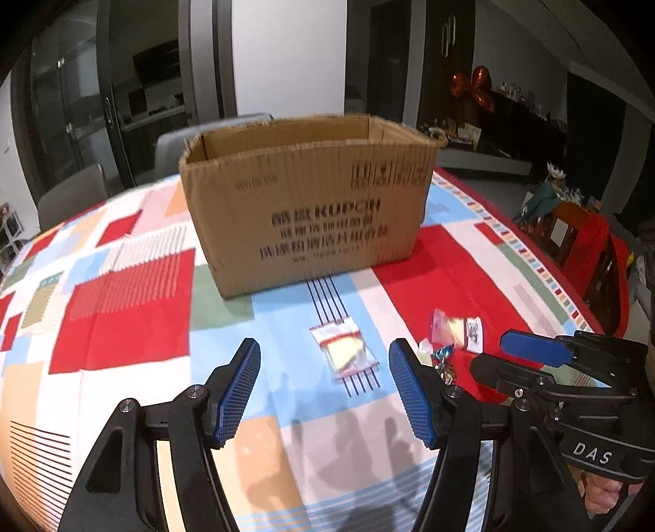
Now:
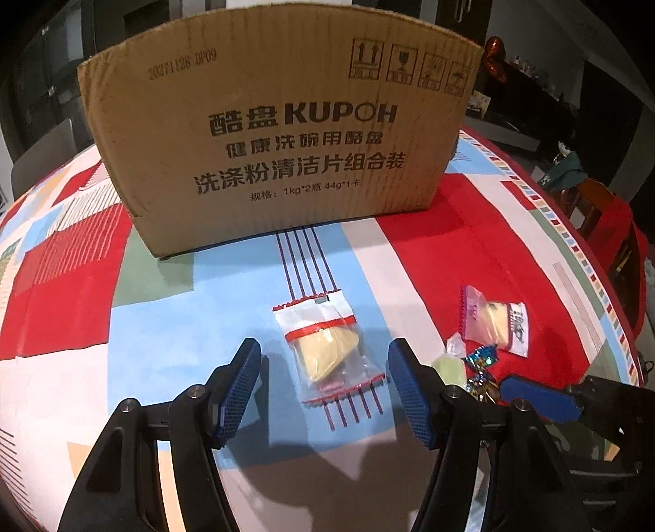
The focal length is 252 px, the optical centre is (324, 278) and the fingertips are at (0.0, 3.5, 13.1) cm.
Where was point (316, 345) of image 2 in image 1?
[338, 348]
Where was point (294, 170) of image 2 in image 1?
[320, 244]
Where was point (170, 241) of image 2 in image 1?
[236, 287]
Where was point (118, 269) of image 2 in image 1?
[190, 305]
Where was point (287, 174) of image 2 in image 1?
[316, 246]
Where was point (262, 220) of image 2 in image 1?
[298, 274]
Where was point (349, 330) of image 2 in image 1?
[357, 339]
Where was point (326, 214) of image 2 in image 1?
[339, 268]
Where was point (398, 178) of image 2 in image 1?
[384, 242]
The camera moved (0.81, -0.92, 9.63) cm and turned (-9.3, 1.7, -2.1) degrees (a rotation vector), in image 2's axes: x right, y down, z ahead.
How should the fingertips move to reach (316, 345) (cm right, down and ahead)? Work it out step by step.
In image 1: (338, 348)
Lens distortion: small
Corrected for the turn = (338, 348) rotated by (9.3, -1.7, 2.1) degrees = (328, 306)
Shift in y = 306 − 345 = -39 px
Pixels from centre = 306 − 278 = 28 px
Depth = (focal length × move down − pixels from centre × move ahead) / shift = (252 × (-0.92) − 28 × 9.63) / (-39) = (-231.84 − 269.64) / (-39) = -501.48 / (-39) = 12.9 cm
Right of the camera = (x − centre x) × depth / focal length = (316 − 324) × 12.9 / 252 = -0.4 cm
Down from the camera = (y − centre y) × depth / focal length = (345 − 278) × 12.9 / 252 = 3.4 cm
From the fingertips = (right, down, depth) − fingertips = (-0.4, 3.4, 12.9) − (0.0, 3.5, 13.1) = (-0.4, -0.1, -0.2) cm
Between the fingers? yes
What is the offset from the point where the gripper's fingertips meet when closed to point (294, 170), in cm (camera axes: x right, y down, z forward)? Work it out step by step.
In image 1: (320, 244)
Lens distortion: too large to triangulate
Estimated depth ≈ 13.9 cm
Right of the camera ≈ -1.8 cm
Down from the camera ≈ -6.4 cm
From the fingertips = (right, down, depth) − fingertips = (-1.8, -6.4, 13.9) − (0.0, 3.5, 13.1) = (-1.8, -9.9, 0.8) cm
Between the fingers? no
